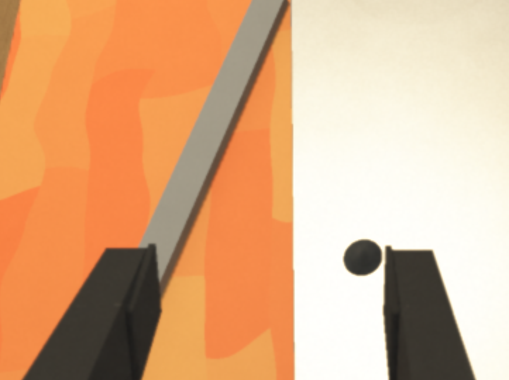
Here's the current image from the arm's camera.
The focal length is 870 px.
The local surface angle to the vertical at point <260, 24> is 90 degrees.
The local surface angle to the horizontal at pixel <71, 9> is 0 degrees.
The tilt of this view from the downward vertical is 34 degrees.
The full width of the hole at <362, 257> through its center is 1.0 cm.
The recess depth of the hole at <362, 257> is 1.4 cm.
